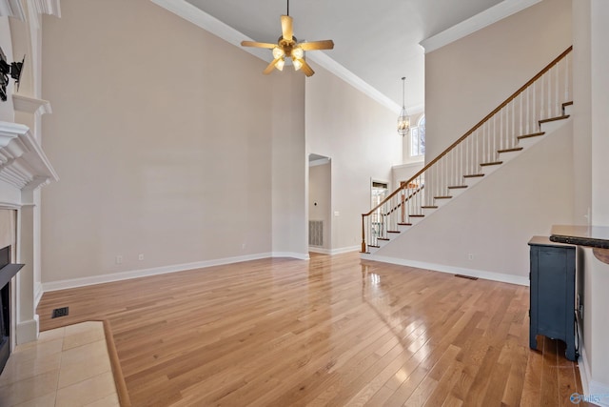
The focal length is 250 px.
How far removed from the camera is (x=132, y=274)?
4238mm

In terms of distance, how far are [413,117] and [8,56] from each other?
1029 centimetres

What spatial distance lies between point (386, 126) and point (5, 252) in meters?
9.25

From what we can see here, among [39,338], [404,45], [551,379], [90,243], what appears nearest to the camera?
[551,379]

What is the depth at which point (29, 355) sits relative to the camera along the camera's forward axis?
2.04 meters

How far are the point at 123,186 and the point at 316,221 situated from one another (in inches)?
177

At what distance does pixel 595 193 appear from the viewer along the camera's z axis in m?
1.54

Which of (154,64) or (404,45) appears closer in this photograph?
(154,64)

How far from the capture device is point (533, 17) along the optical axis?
4621 millimetres

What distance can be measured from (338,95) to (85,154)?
5.81 m

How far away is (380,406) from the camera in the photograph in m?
1.49

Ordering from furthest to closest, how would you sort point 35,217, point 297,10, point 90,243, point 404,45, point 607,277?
point 404,45
point 297,10
point 90,243
point 35,217
point 607,277

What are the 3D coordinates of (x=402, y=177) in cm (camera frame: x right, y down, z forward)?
(349, -92, 898)

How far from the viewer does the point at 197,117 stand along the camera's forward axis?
5.05 m

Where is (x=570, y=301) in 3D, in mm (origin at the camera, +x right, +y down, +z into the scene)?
(2084, 768, 1966)

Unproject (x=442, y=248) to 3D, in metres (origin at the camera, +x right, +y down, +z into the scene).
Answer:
(2.71, 0.88, 4.91)

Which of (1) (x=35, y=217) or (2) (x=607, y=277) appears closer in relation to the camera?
(2) (x=607, y=277)

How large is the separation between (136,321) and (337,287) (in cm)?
256

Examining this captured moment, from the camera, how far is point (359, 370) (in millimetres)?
1825

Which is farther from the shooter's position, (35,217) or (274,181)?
(274,181)

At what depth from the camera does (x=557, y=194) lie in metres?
3.79

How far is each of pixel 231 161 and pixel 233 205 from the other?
97cm

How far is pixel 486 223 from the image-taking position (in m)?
4.41
